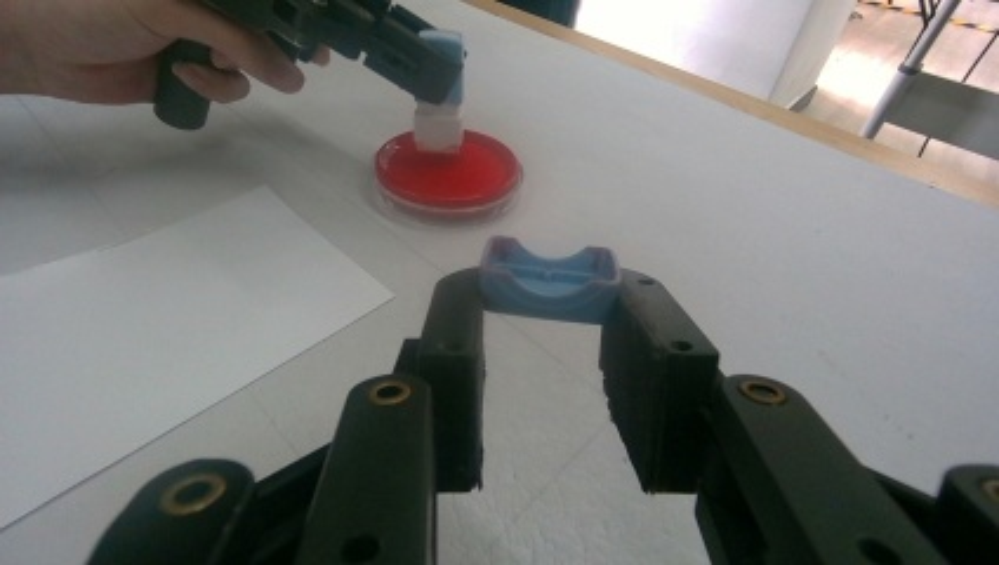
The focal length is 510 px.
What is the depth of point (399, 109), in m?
0.342
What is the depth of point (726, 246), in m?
0.262
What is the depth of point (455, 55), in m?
0.231
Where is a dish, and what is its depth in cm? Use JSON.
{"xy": [451, 177], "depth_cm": 26.2}
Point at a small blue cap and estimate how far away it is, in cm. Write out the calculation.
Location: (547, 276)
Opposite edges: (482, 273), (615, 288)
Size in pixels = √((615 − 482)² + (288 − 273)²) = 134 px
Physical size ≈ 2.2 cm
Distance from the camera = focal length × physical size / size in pixels = 510 × 2.2 / 134 = 8.4 cm
